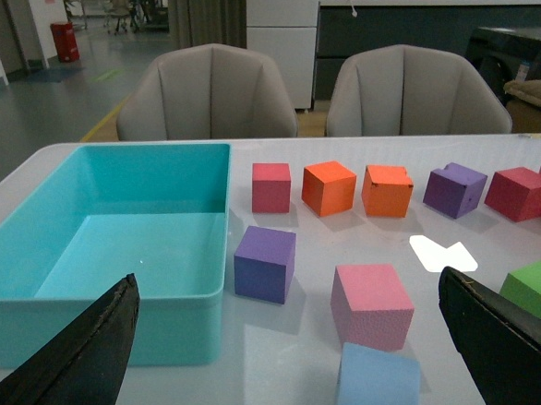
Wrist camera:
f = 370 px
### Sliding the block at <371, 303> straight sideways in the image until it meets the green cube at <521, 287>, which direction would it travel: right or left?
right

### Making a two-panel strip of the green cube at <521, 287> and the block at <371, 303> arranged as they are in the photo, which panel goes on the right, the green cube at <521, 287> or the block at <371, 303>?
the green cube

